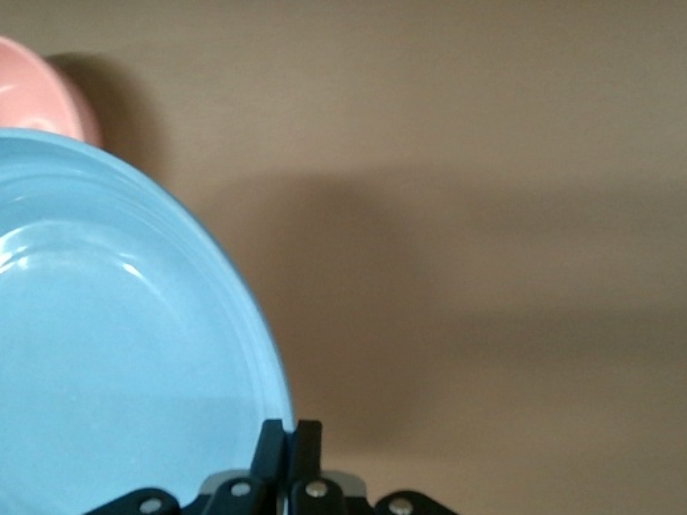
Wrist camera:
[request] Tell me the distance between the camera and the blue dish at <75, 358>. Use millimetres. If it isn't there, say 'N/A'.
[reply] 196
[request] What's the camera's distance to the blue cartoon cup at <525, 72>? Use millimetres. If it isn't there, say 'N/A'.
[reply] N/A
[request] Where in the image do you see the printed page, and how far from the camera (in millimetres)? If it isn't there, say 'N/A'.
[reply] N/A
